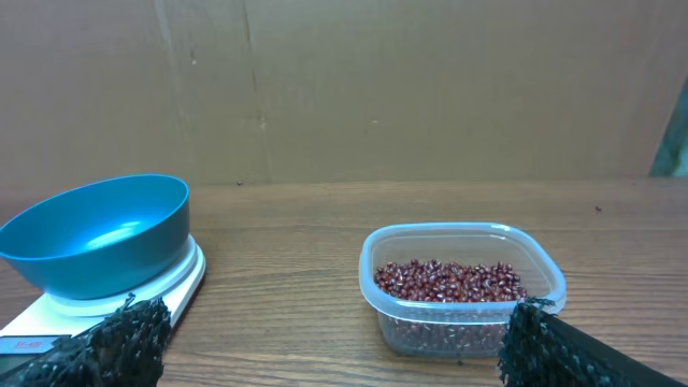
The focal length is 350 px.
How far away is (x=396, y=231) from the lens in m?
0.344

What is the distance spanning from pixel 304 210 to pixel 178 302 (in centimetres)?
24.4

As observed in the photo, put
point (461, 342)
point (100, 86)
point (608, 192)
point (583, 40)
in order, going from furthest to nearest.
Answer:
1. point (100, 86)
2. point (608, 192)
3. point (583, 40)
4. point (461, 342)

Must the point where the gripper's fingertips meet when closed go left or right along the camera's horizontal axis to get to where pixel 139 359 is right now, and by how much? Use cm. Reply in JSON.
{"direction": "left", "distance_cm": 4.7}

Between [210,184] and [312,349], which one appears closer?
[312,349]

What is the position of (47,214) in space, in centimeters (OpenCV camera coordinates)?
(-31.8, 2.5, 37.4)

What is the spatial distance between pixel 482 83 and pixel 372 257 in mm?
374

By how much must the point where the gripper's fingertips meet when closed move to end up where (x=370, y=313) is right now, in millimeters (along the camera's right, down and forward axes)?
(29, 86, 250)

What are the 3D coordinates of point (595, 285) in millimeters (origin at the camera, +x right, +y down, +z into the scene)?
(266, 98, 362)

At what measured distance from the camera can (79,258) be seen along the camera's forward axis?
285mm

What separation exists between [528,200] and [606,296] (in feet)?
0.688

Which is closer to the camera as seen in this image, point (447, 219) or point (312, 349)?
point (312, 349)

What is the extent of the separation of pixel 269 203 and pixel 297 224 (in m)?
0.089

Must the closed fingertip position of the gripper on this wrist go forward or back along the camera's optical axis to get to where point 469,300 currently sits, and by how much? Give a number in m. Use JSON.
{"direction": "forward", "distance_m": 0.197}

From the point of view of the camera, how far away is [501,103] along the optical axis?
555 millimetres

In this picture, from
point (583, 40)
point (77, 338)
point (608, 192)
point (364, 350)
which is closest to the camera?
point (77, 338)

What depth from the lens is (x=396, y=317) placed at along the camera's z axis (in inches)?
10.01

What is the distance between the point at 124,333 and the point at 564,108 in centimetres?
64.4

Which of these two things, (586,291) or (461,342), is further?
(586,291)

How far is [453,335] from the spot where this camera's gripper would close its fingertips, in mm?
206

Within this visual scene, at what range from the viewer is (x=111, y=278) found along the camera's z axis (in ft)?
1.017

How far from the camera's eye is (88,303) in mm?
319

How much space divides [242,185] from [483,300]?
47.8 centimetres

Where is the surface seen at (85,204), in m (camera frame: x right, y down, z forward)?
(-0.299, 0.015, 0.405)

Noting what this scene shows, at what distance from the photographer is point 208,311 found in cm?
35.9

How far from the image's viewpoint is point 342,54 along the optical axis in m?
0.542

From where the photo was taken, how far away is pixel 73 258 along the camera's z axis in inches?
11.16
